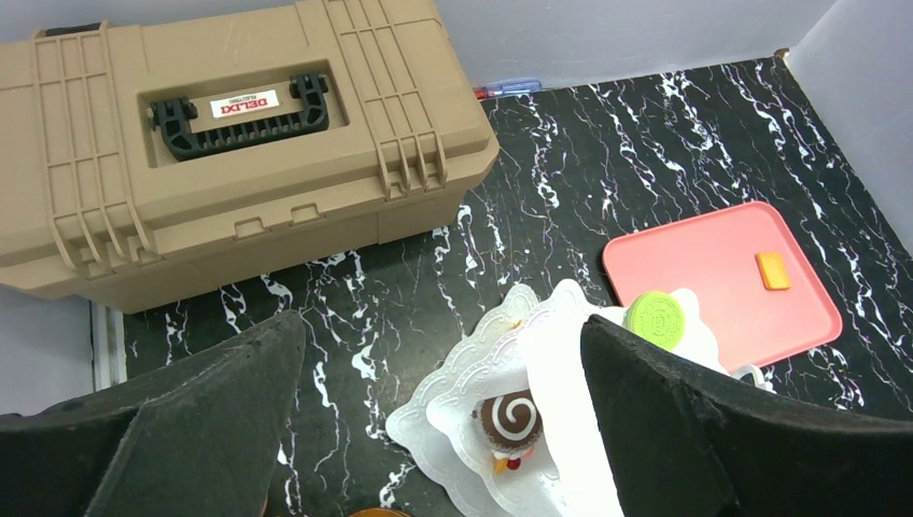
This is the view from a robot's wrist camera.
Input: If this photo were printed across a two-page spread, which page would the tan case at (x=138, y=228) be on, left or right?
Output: Left.
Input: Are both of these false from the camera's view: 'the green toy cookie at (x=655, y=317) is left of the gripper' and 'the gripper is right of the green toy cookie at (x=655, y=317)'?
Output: Yes.
